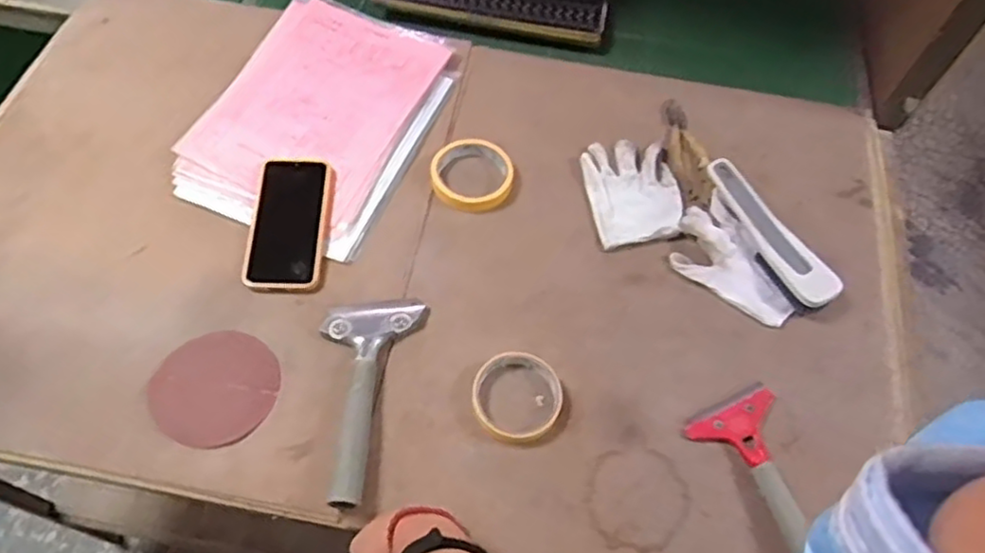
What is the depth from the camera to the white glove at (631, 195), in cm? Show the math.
Edges: (622, 139), (643, 242)
Real span across the line of sight ~ 12.1 cm
Apparent span = sqrt((643 - 622)**2 + (242 - 139)**2) = 105 px
Focal length ~ 680 px
Depth = focal length * real span / apparent span = 680 * 12.1 / 105 = 78.4 cm
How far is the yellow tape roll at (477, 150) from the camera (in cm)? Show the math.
Edges: (429, 175), (515, 175)
Real span across the line of sight ~ 9.6 cm
Apparent span = 515 - 429 = 86 px
Depth = focal length * real span / apparent span = 680 * 9.6 / 86 = 75.9 cm
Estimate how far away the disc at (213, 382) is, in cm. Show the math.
Edges: (146, 389), (280, 389)
Real span across the line of sight ~ 12.7 cm
Apparent span = 280 - 146 = 134 px
Depth = focal length * real span / apparent span = 680 * 12.7 / 134 = 64.4 cm
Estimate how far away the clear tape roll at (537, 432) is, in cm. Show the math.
Edges: (470, 397), (564, 397)
Real span across the line of sight ~ 8.9 cm
Apparent span = 564 - 470 = 94 px
Depth = focal length * real span / apparent span = 680 * 8.9 / 94 = 64.4 cm
